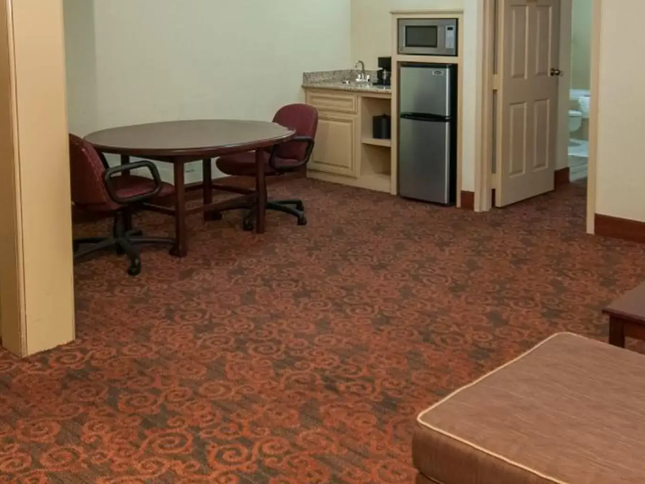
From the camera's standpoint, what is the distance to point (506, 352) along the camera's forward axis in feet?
12.2

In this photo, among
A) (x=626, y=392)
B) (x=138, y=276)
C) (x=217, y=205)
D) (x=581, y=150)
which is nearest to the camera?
(x=626, y=392)

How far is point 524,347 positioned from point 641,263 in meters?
1.65

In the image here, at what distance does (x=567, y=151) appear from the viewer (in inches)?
292

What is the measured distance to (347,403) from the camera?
3267mm

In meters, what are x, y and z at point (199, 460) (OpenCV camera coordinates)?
(-0.40, 0.71, 2.87)

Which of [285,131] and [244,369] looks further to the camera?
[285,131]

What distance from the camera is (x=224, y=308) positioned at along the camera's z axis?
4.33 m

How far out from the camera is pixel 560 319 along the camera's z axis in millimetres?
4115

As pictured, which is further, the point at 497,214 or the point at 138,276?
the point at 497,214

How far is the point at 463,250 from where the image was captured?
5363 mm

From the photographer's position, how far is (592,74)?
18.0ft

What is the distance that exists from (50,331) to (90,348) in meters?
0.19

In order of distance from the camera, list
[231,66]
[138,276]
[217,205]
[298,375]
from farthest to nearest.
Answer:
[231,66], [217,205], [138,276], [298,375]

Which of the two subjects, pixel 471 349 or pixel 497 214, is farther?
pixel 497 214

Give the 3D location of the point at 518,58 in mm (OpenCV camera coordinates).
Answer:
(1500, -1401, 6357)

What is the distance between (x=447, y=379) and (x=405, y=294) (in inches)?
43.2

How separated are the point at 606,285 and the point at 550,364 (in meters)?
2.45

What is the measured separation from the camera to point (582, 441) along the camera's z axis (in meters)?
1.95

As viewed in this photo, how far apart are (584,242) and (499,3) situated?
187 cm

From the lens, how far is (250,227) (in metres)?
5.84

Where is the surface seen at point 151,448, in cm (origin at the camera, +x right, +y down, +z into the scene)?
(-58, 69, 296)

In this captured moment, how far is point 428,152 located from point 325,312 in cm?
270
